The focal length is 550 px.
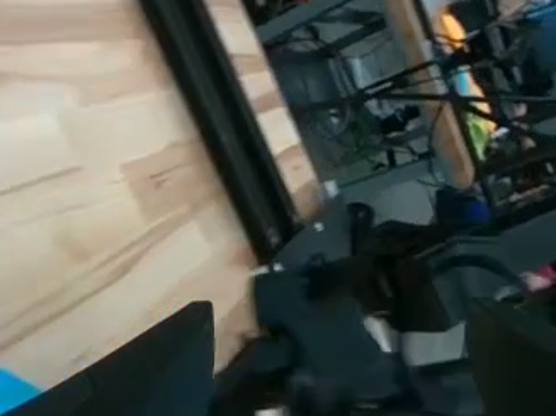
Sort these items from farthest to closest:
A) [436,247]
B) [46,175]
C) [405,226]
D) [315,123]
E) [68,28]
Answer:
[315,123] → [405,226] → [436,247] → [68,28] → [46,175]

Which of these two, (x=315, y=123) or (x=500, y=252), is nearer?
(x=500, y=252)

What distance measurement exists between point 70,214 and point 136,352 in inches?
10.48

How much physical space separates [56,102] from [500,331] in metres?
0.321

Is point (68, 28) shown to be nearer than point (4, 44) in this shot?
No

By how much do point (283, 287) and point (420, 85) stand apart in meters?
1.384

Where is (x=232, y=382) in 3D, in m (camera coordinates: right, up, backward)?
(-0.024, -0.090, -0.280)

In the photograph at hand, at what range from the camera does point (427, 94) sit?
1.555 metres

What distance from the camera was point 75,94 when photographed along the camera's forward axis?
361mm

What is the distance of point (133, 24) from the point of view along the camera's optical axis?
43.9 cm

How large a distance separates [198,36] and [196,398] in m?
0.440

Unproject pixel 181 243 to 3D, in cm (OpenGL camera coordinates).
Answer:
(-7.0, -2.6, -40.2)

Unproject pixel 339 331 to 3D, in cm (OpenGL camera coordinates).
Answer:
(2.7, -5.6, -24.5)

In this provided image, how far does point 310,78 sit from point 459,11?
0.746m

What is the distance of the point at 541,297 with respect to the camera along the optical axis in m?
0.289

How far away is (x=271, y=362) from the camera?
27.7 centimetres

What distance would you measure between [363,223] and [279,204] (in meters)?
0.144

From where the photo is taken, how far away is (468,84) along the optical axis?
177.6 centimetres

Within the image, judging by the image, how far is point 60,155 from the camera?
33.3 cm

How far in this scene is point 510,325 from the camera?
0.292 ft

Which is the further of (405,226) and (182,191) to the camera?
(405,226)

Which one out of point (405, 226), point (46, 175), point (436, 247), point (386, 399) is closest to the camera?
point (386, 399)

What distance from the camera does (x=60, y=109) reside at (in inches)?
13.57
